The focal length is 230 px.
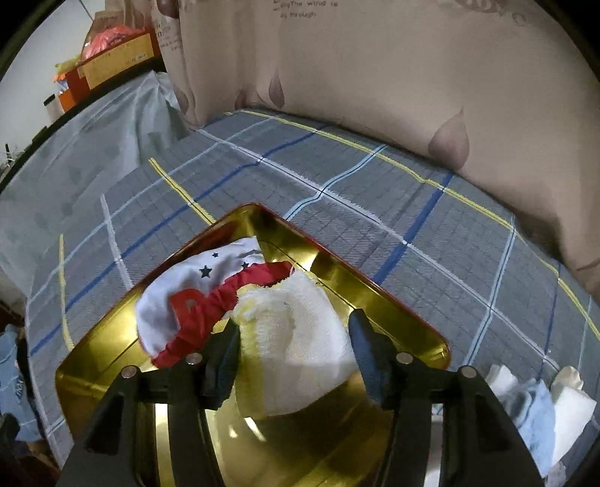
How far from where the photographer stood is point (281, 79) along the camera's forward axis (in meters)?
0.308

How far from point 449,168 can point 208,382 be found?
0.323 metres

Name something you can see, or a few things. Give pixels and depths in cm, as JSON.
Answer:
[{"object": "tin", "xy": [338, 269], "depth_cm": 14.0}, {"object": "red-and-white cloth", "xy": [188, 300], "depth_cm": 13.5}, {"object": "white towel", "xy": [300, 337], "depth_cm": 10.6}]

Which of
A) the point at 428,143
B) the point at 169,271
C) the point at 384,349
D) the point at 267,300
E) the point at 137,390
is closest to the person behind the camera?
the point at 137,390

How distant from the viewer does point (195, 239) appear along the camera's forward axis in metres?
0.151

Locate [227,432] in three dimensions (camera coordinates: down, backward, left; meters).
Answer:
(0.120, -0.116, 0.048)

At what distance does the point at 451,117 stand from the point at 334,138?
172mm

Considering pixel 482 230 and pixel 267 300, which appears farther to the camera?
pixel 482 230

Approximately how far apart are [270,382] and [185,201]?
9.14 inches

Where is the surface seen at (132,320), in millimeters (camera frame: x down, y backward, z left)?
(49, -134, 123)

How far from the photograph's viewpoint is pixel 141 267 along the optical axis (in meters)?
0.196

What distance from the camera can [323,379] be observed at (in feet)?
0.333

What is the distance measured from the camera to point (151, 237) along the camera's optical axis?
21.8cm

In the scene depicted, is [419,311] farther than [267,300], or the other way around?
[419,311]

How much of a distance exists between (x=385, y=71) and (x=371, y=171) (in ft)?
0.449

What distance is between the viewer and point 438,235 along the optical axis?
197mm

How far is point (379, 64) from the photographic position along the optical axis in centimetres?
20.0

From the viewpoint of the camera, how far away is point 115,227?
234 millimetres
